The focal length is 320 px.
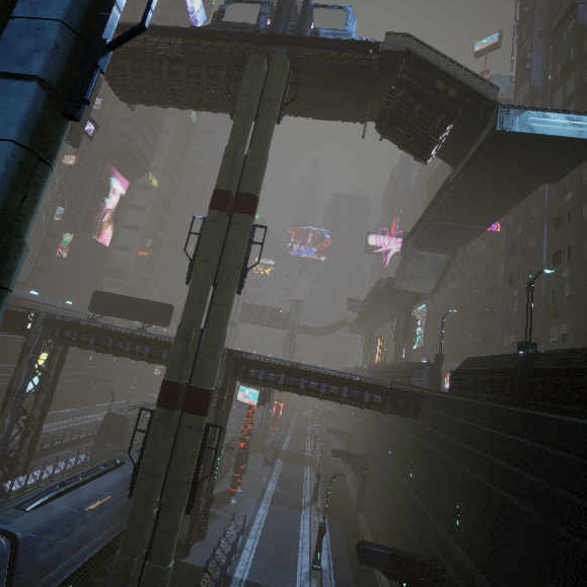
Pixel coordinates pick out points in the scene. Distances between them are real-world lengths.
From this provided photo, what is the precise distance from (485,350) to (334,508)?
2348 cm

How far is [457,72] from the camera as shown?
1821 cm

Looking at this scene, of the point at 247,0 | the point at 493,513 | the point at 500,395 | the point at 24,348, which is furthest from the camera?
the point at 24,348

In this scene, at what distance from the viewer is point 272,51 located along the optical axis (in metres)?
19.4

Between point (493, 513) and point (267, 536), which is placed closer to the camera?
point (493, 513)

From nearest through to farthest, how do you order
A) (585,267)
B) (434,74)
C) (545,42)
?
(434,74) → (585,267) → (545,42)

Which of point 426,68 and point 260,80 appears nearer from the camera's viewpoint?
point 260,80

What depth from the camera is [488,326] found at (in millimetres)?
37824

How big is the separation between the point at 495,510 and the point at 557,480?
3.36 metres

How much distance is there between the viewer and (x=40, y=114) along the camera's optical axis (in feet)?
13.5

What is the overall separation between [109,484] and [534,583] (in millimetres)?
19305

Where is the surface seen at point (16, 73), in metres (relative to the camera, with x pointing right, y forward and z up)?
(-3.58, 4.09, 2.84)

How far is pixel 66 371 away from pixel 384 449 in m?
41.2

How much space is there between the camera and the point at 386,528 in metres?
23.2

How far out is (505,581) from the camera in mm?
10468

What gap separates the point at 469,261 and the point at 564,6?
84.7ft

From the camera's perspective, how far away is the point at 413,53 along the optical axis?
18.2 meters

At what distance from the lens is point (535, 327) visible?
28.5 metres

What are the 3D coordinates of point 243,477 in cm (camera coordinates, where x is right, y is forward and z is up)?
(-516, 3296, -1884)

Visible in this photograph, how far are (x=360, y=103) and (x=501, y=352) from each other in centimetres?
2490

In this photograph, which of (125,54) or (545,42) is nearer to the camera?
(125,54)

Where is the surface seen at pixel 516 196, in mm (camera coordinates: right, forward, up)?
(15425, 23123, 6739)

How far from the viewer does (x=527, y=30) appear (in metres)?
36.9
